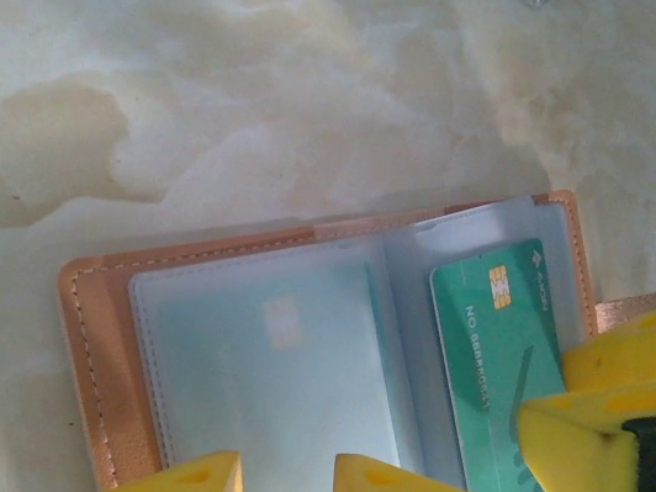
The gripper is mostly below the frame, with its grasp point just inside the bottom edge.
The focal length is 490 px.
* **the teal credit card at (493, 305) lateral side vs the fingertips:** right
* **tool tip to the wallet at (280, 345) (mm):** 28
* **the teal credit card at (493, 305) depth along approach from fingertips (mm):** 49
